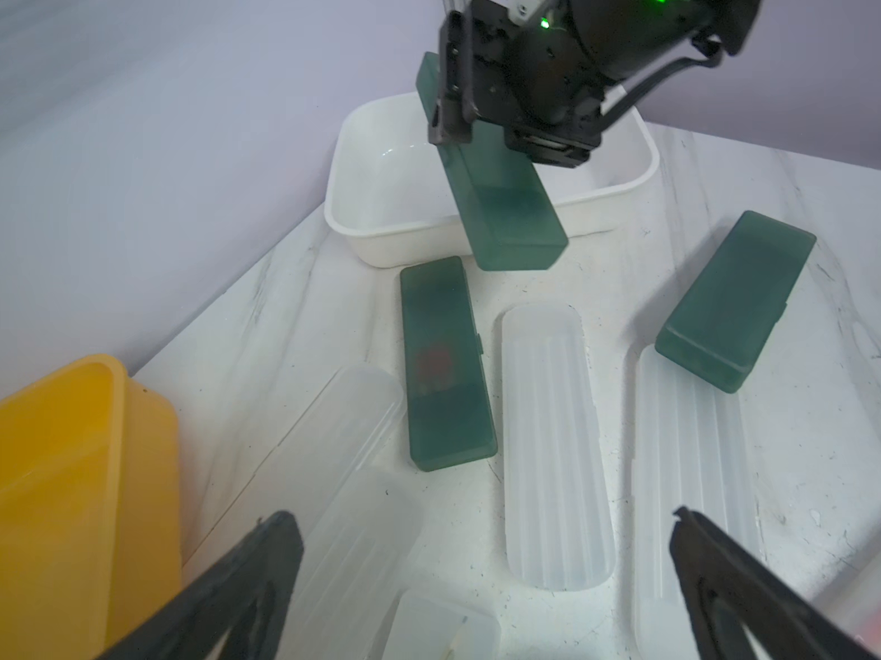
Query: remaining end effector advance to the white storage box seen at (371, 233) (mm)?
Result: 319
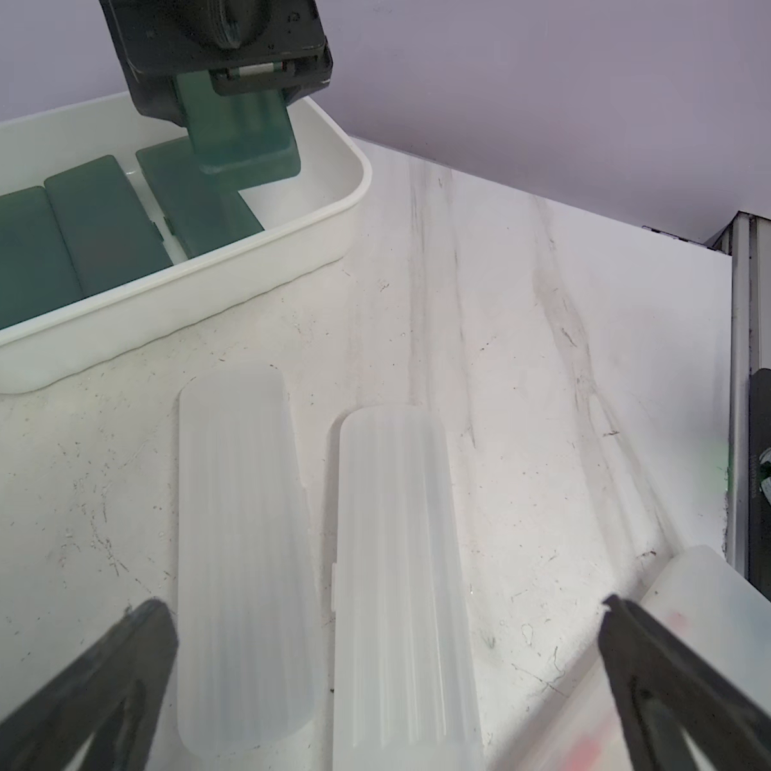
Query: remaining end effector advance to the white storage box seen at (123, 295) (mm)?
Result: 220
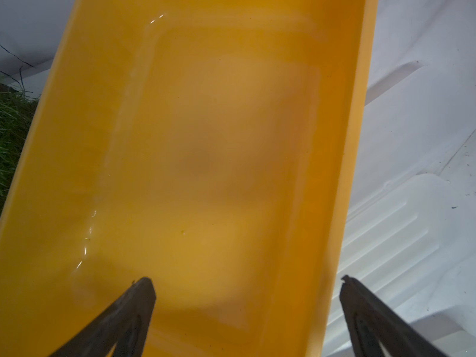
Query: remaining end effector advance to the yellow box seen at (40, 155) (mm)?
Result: 91
